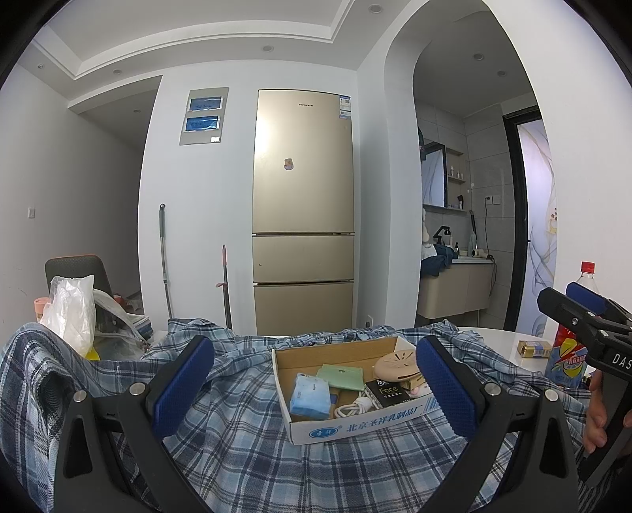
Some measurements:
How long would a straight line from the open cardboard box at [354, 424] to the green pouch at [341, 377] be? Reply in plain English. Best guess: 111 millimetres.
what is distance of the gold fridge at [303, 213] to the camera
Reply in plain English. Looks like 1192 millimetres.
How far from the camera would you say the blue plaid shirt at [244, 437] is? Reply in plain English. It's roughly 222 millimetres from the lens.
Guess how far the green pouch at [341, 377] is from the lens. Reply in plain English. About 336 millimetres.
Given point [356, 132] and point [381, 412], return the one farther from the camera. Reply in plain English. It would be point [356, 132].
